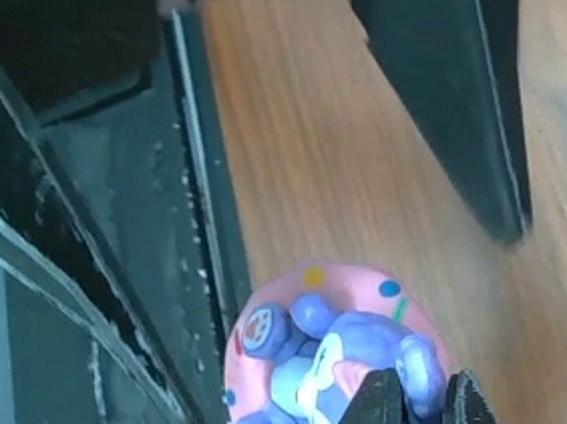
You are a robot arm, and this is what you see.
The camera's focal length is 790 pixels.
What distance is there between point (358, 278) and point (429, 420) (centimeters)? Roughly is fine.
7 centimeters.
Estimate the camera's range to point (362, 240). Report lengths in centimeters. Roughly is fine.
36 centimeters.
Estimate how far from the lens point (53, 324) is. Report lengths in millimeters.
408 millimeters.
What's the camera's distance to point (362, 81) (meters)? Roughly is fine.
0.38 meters.
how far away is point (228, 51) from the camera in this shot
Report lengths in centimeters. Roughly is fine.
43 centimeters.
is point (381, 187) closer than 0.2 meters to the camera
No.
